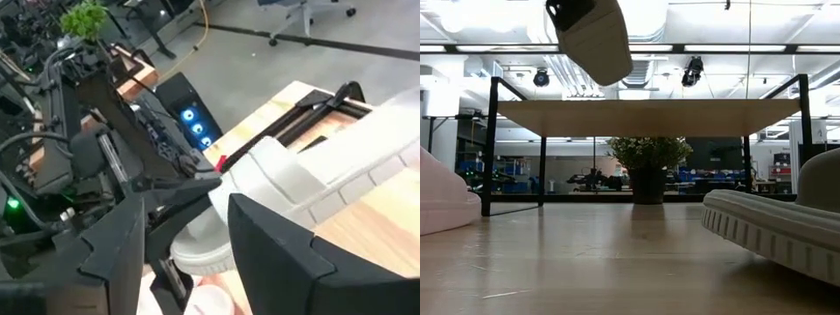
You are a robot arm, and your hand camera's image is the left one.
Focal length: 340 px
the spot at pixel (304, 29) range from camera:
118.2 in.
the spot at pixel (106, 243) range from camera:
2.8 in.
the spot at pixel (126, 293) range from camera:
3.0 in.
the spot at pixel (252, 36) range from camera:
139.3 in.
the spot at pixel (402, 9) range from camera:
101.0 in.
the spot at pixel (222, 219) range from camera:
10.8 in.
